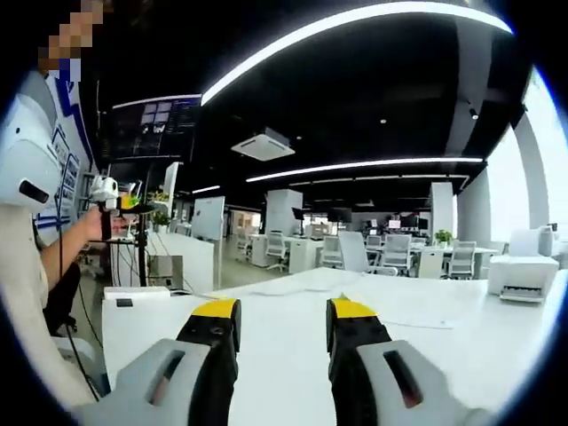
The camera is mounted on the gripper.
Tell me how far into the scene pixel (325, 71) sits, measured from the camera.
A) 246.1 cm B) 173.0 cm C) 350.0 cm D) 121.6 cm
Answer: B
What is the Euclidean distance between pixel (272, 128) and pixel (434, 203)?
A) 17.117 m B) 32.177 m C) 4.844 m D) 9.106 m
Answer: C
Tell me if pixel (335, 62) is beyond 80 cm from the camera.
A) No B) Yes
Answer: B
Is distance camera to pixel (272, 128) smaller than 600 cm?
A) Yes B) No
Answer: A
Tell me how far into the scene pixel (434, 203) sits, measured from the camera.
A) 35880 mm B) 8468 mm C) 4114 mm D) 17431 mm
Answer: C
